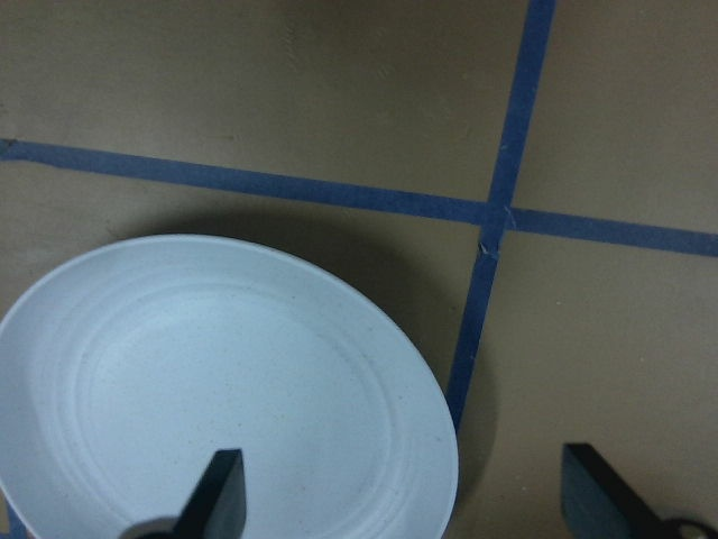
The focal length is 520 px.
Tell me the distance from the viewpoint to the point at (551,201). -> approximately 21.6 centimeters
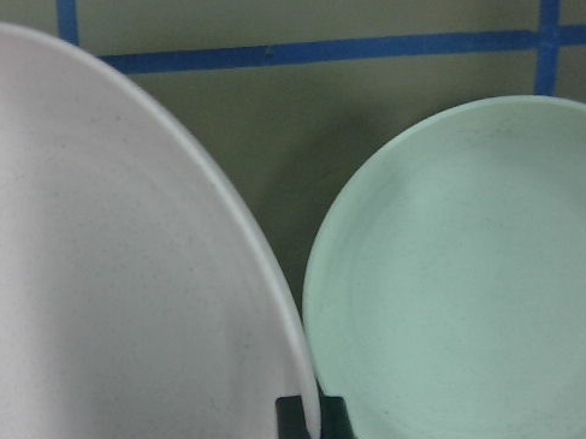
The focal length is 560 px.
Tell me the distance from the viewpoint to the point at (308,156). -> approximately 30.2 centimeters
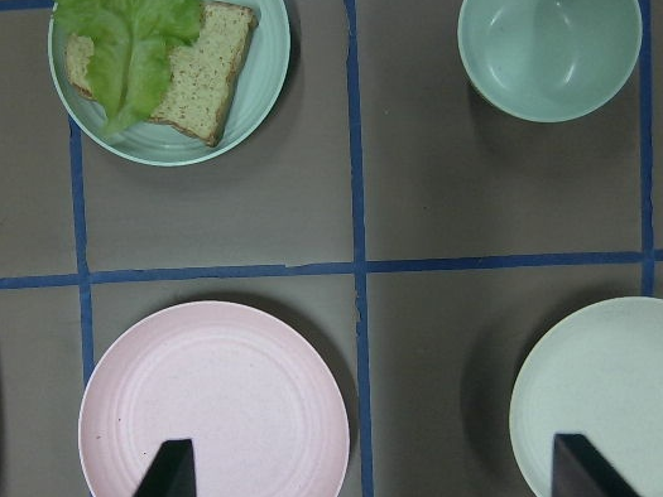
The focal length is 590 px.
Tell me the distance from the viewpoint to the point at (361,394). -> approximately 50.9 centimeters
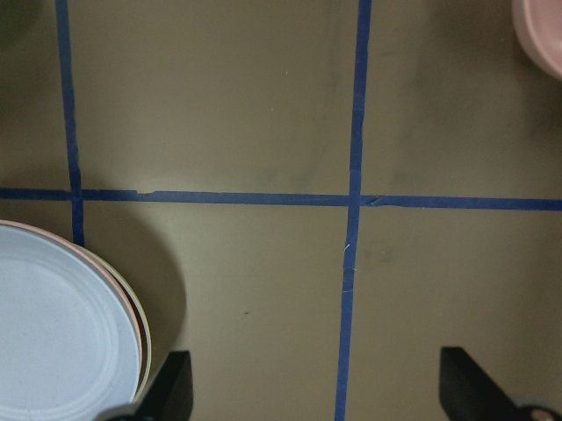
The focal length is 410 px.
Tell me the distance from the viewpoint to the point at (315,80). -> approximately 33.2 centimeters
